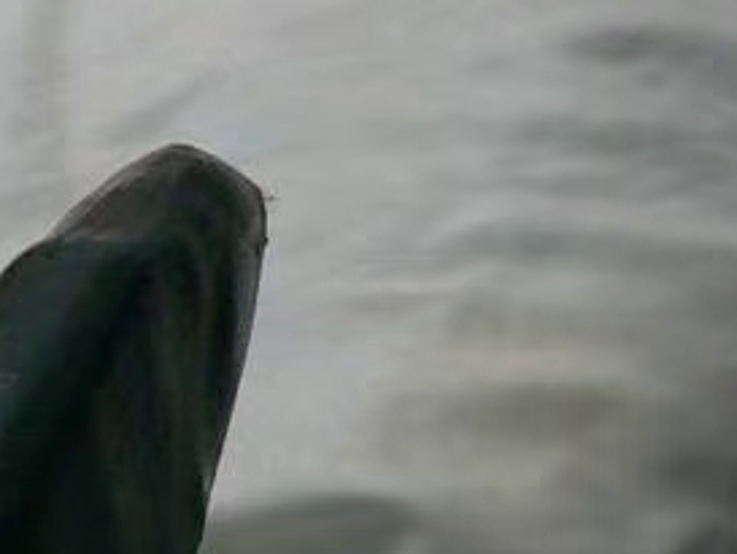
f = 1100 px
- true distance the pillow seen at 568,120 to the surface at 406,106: 3.8 cm
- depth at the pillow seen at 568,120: 25.2 cm
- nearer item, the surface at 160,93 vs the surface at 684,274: the surface at 684,274
